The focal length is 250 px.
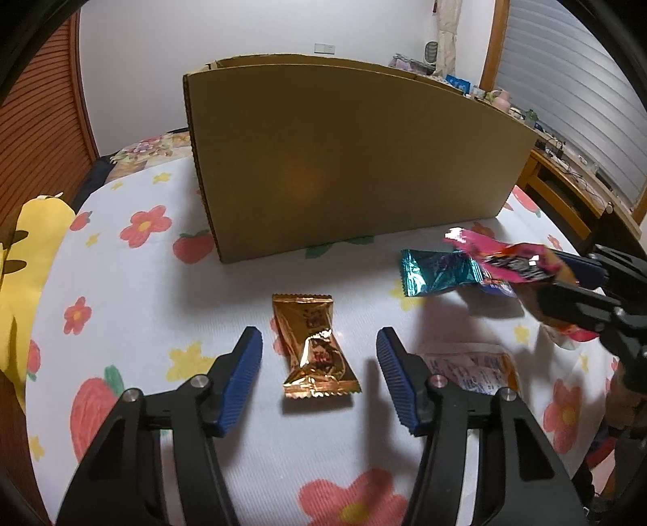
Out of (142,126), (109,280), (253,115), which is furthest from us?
(142,126)

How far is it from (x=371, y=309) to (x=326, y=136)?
10.3 centimetres

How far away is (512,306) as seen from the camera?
16.1 cm

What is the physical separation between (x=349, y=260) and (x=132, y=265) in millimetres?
167

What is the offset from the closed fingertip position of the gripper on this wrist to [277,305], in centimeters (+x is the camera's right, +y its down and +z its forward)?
(-2.5, -1.3, 1.1)

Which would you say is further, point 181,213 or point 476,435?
point 181,213

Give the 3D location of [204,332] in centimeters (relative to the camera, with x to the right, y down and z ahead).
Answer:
(-6.7, 3.6, 12.8)

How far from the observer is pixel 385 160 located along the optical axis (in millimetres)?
135

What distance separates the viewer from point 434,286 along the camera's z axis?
0.525ft

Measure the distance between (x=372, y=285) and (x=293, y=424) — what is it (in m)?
0.099

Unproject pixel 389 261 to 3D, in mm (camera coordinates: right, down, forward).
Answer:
(50, -5, 178)

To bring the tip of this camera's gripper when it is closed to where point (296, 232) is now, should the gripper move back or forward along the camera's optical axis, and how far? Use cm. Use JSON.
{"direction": "forward", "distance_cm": 3.0}

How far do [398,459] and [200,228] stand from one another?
206 mm

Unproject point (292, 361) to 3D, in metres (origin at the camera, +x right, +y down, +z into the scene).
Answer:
(-0.014, 0.045, 0.114)

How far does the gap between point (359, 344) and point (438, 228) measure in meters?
0.143

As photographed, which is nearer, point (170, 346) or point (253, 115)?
point (253, 115)

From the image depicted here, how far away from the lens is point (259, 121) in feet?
0.312

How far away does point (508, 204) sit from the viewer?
0.915 ft

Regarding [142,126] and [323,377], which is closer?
[323,377]

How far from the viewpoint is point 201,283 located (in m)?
0.149

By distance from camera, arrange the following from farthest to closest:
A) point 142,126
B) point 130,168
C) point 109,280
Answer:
point 142,126
point 130,168
point 109,280

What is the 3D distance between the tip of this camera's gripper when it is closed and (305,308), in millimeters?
17

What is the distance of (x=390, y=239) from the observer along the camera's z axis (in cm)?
19.3

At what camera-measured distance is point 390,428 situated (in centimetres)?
10.3

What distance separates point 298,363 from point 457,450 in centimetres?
8.0

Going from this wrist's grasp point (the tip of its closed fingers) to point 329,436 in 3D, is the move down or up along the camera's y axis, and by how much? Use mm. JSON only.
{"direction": "down", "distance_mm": 46}

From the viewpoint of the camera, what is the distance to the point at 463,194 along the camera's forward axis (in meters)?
0.187
